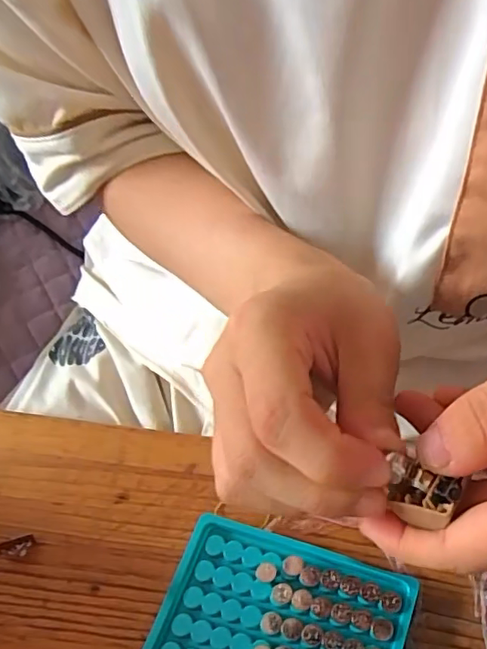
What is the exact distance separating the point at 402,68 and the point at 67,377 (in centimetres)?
30.3

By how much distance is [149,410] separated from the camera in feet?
1.288

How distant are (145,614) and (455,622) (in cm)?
17.6

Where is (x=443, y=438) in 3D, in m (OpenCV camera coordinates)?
(0.056, 0.032, 0.145)

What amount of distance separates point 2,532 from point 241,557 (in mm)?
150

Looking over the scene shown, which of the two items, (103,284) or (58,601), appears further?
(103,284)

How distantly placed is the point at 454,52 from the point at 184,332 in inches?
8.66

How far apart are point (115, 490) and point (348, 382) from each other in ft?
0.742

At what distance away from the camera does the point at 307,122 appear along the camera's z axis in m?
0.231

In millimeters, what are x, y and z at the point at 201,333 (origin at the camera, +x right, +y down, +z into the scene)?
(-23, 11, 353)

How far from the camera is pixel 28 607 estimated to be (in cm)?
31.2

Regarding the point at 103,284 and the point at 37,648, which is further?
the point at 103,284

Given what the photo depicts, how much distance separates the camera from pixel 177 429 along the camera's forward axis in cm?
38.6

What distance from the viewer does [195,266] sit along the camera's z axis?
300mm

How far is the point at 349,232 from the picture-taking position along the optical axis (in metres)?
0.267

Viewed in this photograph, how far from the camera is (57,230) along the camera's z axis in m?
0.616

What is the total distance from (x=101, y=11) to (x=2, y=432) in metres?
0.250

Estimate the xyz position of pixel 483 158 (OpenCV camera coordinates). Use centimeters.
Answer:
(8.0, -5.1, 19.1)

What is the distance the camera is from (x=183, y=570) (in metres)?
0.299

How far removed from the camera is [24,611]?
31.2 cm
